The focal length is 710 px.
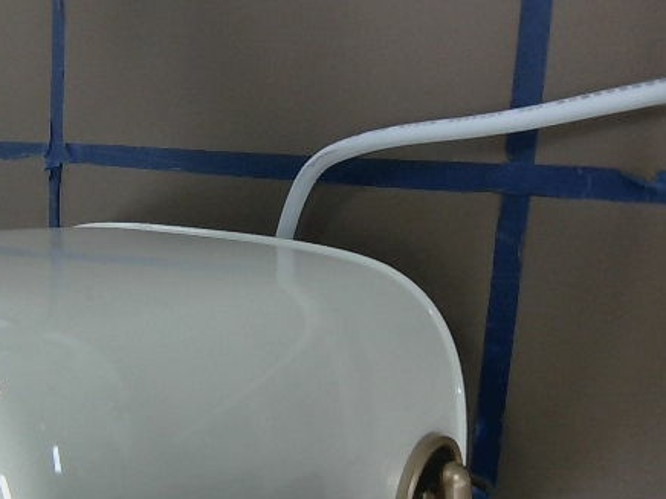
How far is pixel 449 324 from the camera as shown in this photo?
0.806ft

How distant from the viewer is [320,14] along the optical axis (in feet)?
0.886

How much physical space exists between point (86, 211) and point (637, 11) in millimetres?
261

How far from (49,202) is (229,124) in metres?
0.130

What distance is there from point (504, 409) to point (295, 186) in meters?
0.112

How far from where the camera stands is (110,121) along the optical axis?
1.114 ft

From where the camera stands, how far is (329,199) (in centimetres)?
27.1

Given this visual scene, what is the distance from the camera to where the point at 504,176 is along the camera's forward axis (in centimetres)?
23.2

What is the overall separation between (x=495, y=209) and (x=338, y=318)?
74mm

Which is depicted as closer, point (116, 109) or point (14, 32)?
point (116, 109)

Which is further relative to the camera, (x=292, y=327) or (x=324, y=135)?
(x=324, y=135)

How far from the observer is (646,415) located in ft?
0.692

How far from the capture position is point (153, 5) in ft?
1.047

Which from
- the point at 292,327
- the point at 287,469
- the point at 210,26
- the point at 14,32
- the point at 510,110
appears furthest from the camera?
the point at 14,32

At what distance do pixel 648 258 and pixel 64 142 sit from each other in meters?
0.279

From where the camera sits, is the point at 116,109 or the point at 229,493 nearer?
the point at 229,493

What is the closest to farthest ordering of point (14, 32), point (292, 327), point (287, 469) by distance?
point (287, 469), point (292, 327), point (14, 32)

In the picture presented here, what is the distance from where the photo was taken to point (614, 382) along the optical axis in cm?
21.6

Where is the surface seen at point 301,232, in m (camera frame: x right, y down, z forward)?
(-0.012, -0.007, 0.279)

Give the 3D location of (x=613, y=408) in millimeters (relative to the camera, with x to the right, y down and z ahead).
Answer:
(87, 49, 216)

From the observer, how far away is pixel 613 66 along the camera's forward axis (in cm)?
21.2

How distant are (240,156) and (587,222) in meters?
0.143

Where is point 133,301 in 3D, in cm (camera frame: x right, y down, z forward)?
(-4.6, 1.2, 16.1)
